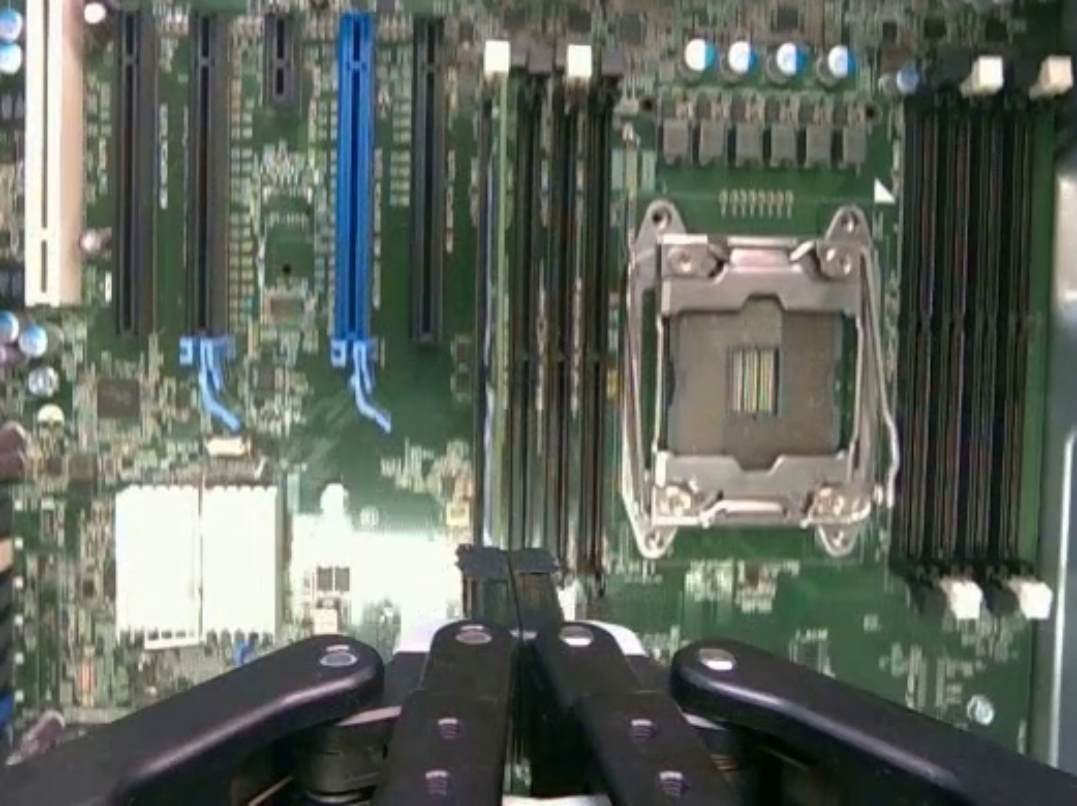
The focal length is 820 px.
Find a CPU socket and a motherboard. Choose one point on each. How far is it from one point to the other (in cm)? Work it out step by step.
CPU socket: pixel (753, 360), depth ≈ 23.7 cm
Motherboard: pixel (573, 197), depth ≈ 23.5 cm
Gap across the image ≈ 7.1 cm
Depth gap = 23.7 − 23.5 = 0.2 cm
Straight-line distance = √(gap across the image² + depth gap²) = √(7.1² + 0.2²) = 7.1 cm
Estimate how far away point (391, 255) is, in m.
0.235
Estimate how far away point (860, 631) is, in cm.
24.5
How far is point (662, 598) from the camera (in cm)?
24.1
